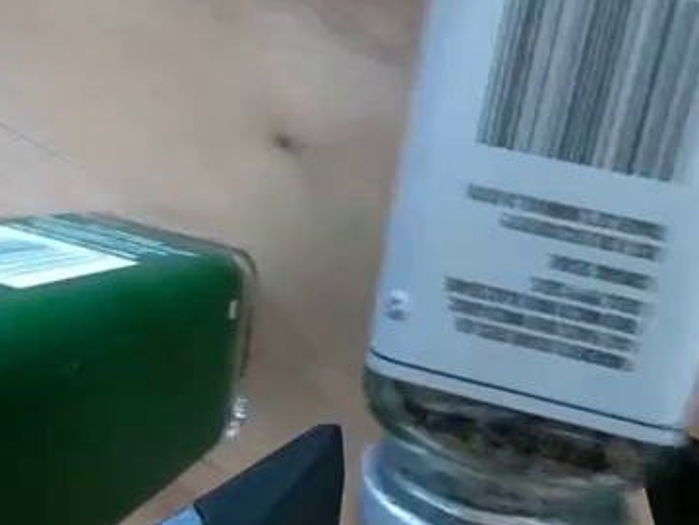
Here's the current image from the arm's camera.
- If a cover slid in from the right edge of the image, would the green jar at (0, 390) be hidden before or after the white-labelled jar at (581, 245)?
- After
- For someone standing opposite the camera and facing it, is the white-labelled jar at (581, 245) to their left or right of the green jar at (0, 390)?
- Left
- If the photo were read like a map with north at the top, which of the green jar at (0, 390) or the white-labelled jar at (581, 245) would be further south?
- The green jar
